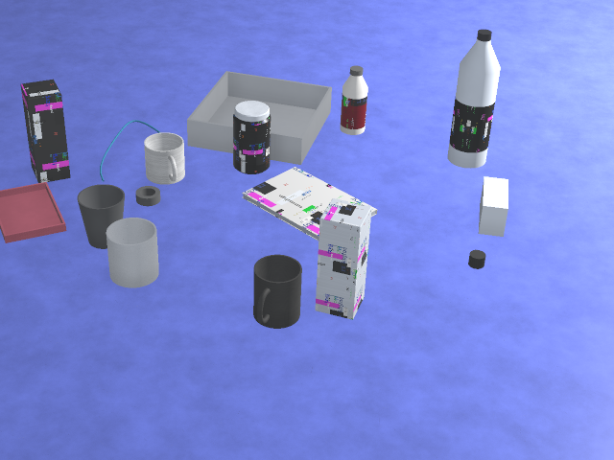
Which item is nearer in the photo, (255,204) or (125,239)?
(125,239)

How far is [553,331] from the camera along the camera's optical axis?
1811 mm

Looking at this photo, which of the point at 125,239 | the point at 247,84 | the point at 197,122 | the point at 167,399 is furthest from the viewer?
the point at 247,84

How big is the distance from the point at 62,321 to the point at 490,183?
0.910 meters

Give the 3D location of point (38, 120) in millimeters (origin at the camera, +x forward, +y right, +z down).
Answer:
(2082, -553, -227)

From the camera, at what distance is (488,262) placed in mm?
1982

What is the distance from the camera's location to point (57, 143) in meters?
2.127

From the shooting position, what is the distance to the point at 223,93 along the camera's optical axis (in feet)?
8.178

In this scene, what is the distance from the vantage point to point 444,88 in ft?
8.604

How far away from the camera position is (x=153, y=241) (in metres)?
1.844

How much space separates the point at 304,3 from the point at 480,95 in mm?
1057

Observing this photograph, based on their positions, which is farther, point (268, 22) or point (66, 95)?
point (268, 22)

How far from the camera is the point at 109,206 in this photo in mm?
1994

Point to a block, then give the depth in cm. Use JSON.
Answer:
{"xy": [493, 206], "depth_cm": 202.4}

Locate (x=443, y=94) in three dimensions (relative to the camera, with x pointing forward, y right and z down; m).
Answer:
(2.594, 0.351, -0.349)

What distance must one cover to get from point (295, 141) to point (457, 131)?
360mm

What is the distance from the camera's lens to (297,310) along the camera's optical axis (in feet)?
5.883

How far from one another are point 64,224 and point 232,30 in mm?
1080

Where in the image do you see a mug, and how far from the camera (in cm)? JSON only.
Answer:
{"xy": [132, 258], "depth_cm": 183.3}
